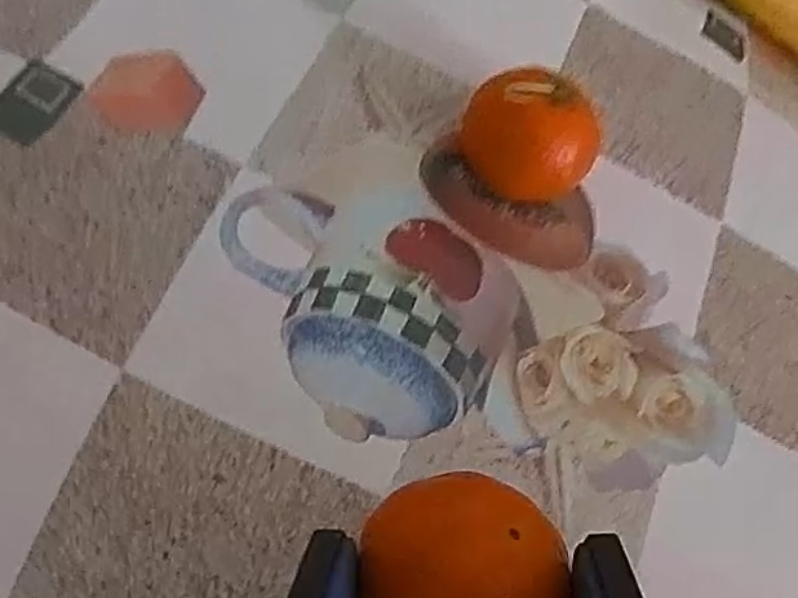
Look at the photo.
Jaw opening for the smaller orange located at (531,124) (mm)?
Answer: 36 mm.
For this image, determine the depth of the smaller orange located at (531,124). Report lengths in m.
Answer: 0.197 m.
